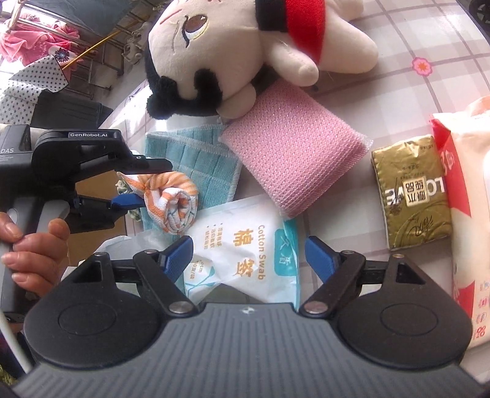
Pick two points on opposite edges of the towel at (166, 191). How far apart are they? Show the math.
True size ~ 5.5 cm
Endpoints: (145, 208), (187, 176)
Size in pixels = sqrt((187 - 145)**2 + (208 - 176)**2) = 53 px
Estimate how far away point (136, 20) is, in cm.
127.0
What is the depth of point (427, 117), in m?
0.140
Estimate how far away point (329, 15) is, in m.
0.132
